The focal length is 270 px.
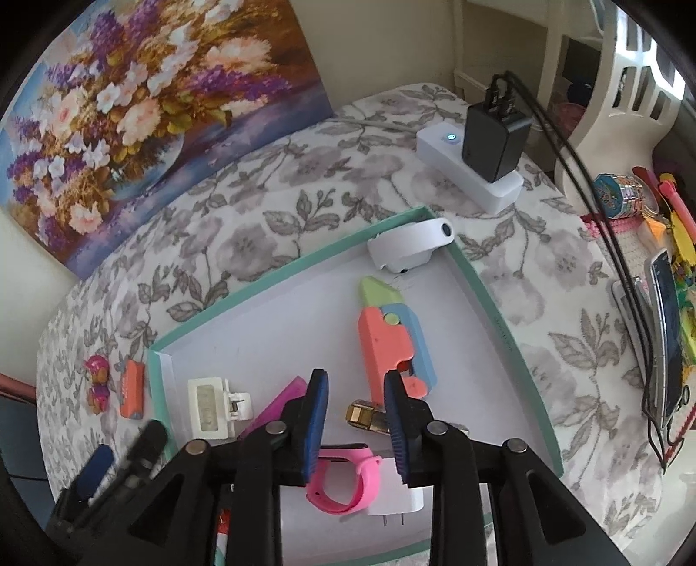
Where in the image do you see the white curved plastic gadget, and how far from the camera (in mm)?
[409, 248], 169 mm

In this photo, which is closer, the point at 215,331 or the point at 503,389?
the point at 503,389

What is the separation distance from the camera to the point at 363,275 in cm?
21.8

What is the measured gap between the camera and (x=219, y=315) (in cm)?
21.8

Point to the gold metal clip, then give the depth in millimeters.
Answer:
(363, 416), 165 millimeters

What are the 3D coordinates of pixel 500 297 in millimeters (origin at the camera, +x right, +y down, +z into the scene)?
(119, -8, 193)

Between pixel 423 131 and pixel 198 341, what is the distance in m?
0.315

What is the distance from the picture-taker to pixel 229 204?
0.287m

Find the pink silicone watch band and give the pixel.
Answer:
(344,483)

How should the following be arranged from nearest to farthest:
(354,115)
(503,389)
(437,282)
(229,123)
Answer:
1. (503,389)
2. (437,282)
3. (229,123)
4. (354,115)

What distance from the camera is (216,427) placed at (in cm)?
17.5

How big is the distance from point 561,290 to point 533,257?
0.040 m

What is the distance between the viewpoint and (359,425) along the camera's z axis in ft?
0.532

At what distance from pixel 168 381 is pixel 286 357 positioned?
0.455ft

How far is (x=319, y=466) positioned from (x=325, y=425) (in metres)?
0.033

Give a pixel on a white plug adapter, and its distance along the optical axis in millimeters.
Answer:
[396, 501], 134 millimeters

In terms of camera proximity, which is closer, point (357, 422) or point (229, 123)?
point (357, 422)

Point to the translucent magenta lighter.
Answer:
(279,403)

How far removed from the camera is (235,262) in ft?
0.837

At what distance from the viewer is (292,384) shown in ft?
0.624

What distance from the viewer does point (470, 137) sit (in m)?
0.175

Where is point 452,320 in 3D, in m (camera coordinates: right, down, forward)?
(0.075, 0.010, 0.193)
